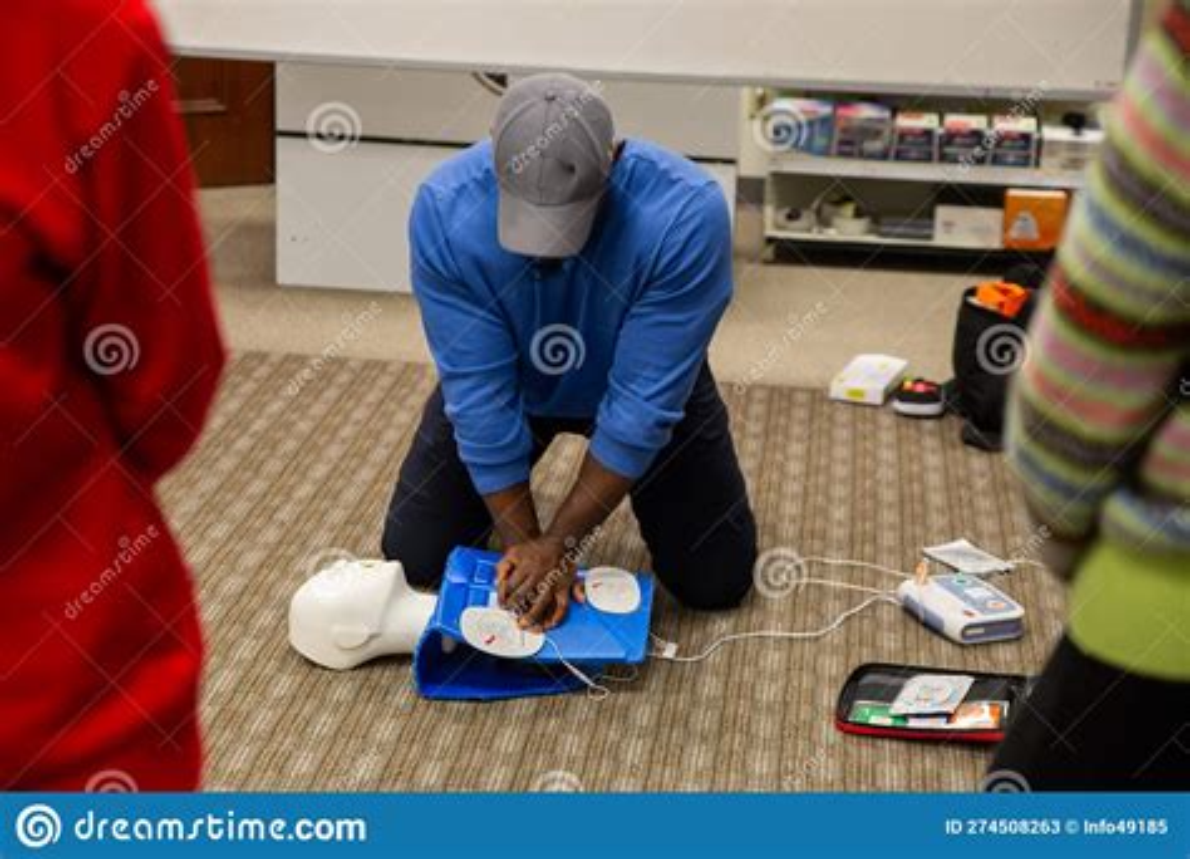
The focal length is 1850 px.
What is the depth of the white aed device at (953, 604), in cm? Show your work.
Opposite edges: (902, 607), (1024, 608)
Physical size ≈ 17.9 cm
Size in pixels = √((1024 - 902)² + (608 - 607)²) = 122 px
Depth = focal length × physical size / size in pixels = 1850 × 17.9 / 122 = 271.4 cm
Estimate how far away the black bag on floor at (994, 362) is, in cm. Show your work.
Opposite edges: (1005, 278), (965, 444)
Physical size ≈ 31.6 cm
Size in pixels = √((1005 - 965)² + (444 - 278)²) = 171 px
Depth = focal length × physical size / size in pixels = 1850 × 31.6 / 171 = 341.9 cm
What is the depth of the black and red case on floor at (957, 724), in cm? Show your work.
Opposite edges: (838, 695), (1013, 710)
Physical size ≈ 23.7 cm
Size in pixels = √((1013 - 838)² + (710 - 695)²) = 176 px
Depth = focal length × physical size / size in pixels = 1850 × 23.7 / 176 = 249.1 cm
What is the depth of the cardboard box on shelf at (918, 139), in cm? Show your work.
Opposite edges: (915, 111), (915, 162)
Physical size ≈ 12.2 cm
Size in pixels = 162 - 111 = 51 px
Depth = focal length × physical size / size in pixels = 1850 × 12.2 / 51 = 442.5 cm
